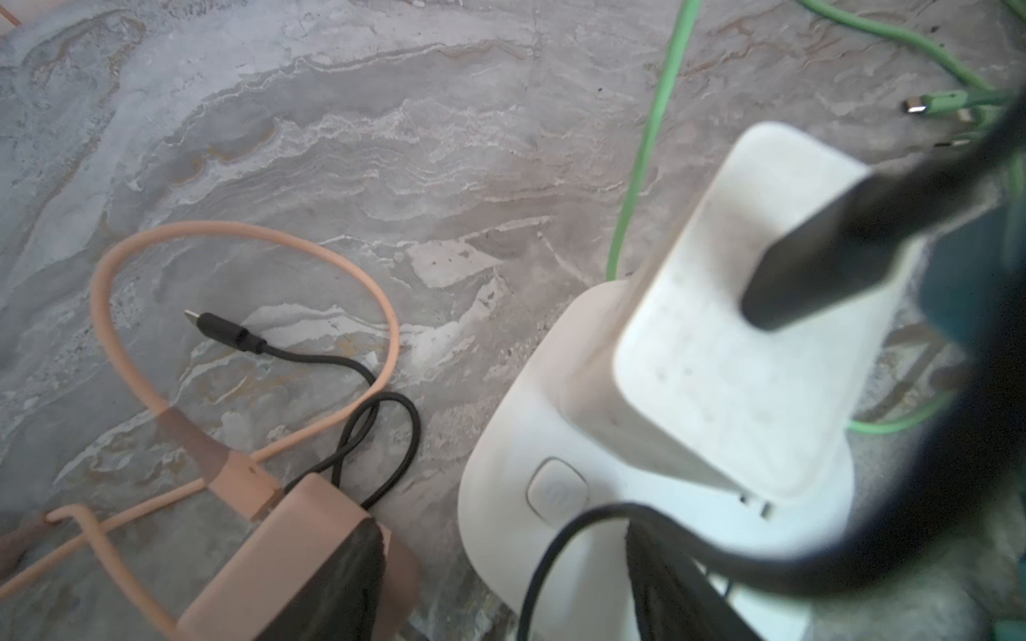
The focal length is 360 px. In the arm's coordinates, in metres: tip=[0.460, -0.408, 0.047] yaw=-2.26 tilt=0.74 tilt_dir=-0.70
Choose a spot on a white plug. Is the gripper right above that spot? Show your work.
White plug: pixel (722, 333)
Where the gripper would land: (500, 533)
Error right in the image ≈ 0.032 m
Error up in the image ≈ 0.037 m
Image right, in the arm's axes = (cos(yaw), sin(yaw)) = (cos(-2.26), sin(-2.26)) = (-0.636, -0.772)
Image up, in the arm's axes = (-sin(yaw), cos(yaw)) = (0.772, -0.636)
Move = error right × image right + error up × image up = 0.032 × (-0.636, -0.772) + 0.037 × (0.772, -0.636) = (0.008, -0.048) m
Goal = tip + move = (0.460, -0.408) + (0.008, -0.048) = (0.468, -0.456) m
Distance to move = √(0.008² + (-0.048)²) = 0.049 m
Lined up (within 0.02 m)? 0.049 ≥ 0.02, so no
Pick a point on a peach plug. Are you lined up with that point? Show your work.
Peach plug: pixel (310, 554)
Where the gripper would land: (500, 533)
Error right in the image ≈ -0.049 m
Error up in the image ≈ -0.004 m
Image right, in the arm's axes = (cos(yaw), sin(yaw)) = (cos(-2.26), sin(-2.26)) = (-0.636, -0.772)
Image up, in the arm's axes = (-sin(yaw), cos(yaw)) = (0.772, -0.636)
Move = error right × image right + error up × image up = -0.049 × (-0.636, -0.772) + (-0.004) × (0.772, -0.636) = (0.028, 0.040) m
Goal = tip + move = (0.460, -0.408) + (0.028, 0.040) = (0.488, -0.368) m
Distance to move = √(0.028² + 0.040²) = 0.049 m
Lined up (within 0.02 m)? 0.049 ≥ 0.02, so no
